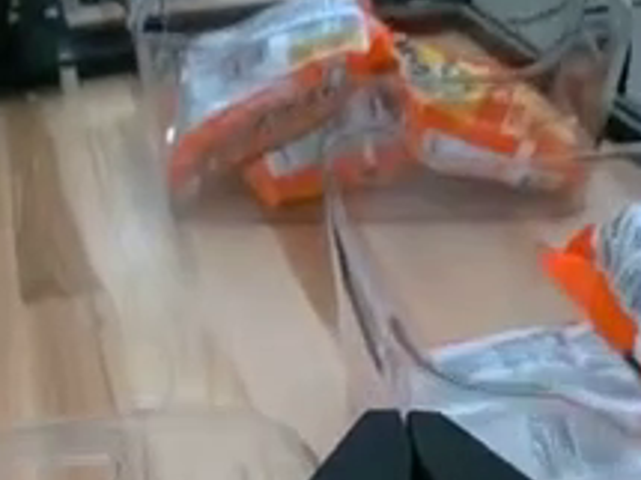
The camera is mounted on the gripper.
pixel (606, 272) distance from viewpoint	37.5 cm.
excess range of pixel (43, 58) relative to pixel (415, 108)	21.1 cm.
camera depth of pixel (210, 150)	53.2 cm.
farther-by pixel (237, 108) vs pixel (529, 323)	6.9 cm.
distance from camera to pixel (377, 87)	52.1 cm.
